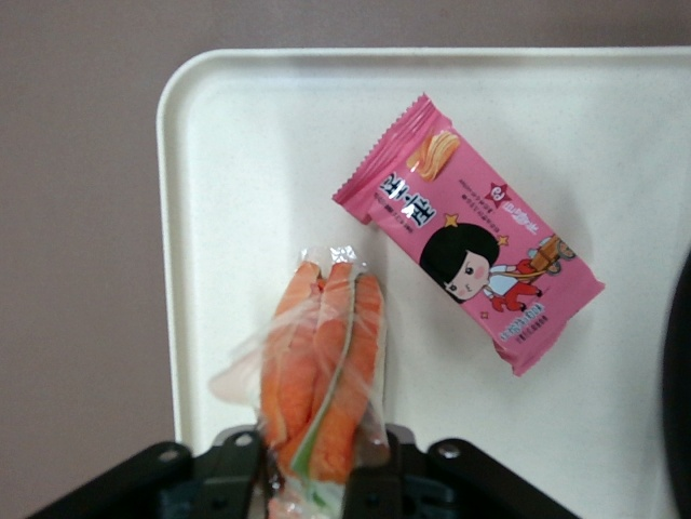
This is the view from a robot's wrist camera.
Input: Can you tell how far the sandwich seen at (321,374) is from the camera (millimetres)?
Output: 137
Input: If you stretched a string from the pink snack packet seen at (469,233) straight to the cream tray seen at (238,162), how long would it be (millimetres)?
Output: 116
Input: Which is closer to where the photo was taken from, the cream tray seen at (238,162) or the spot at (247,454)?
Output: spot at (247,454)
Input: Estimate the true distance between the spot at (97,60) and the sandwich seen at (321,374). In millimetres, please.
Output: 192
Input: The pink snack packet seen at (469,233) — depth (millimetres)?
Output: 166
